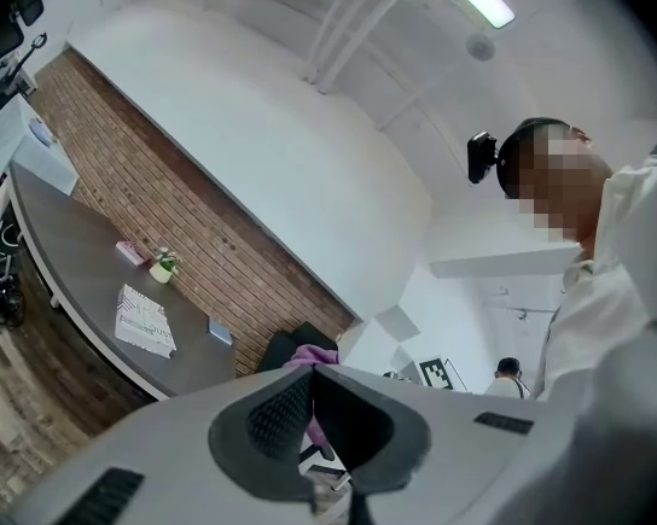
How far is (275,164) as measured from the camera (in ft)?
3.779

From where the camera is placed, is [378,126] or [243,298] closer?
[243,298]

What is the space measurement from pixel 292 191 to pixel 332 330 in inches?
42.39

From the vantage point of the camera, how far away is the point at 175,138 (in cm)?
83.5

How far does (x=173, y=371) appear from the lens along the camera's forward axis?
33.3 centimetres

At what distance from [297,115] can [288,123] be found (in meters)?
0.152

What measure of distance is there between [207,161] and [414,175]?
2.010m

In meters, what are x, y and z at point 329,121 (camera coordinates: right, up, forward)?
(0.030, 1.256, 1.421)

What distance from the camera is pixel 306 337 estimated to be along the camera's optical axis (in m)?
1.135

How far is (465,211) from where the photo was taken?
62.08 inches

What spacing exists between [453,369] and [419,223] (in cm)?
175.5

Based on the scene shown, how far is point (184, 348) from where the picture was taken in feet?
1.548

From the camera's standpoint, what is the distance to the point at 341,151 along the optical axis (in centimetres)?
143.6

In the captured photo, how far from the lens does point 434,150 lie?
1642 millimetres

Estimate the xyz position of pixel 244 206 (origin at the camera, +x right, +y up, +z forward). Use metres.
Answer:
(-0.513, 0.353, 1.045)

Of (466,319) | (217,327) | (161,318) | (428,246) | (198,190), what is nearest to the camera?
(161,318)

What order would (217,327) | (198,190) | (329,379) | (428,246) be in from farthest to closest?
(428,246) > (198,190) > (217,327) > (329,379)

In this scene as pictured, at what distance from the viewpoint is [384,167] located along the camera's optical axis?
166.9 cm

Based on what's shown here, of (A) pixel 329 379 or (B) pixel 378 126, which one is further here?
(B) pixel 378 126

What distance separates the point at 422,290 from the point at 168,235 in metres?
1.875

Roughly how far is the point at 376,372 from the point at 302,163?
67.50 inches

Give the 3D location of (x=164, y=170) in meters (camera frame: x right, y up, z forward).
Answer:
(-1.083, 0.654, 0.897)

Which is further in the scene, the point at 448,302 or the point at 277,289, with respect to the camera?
the point at 448,302
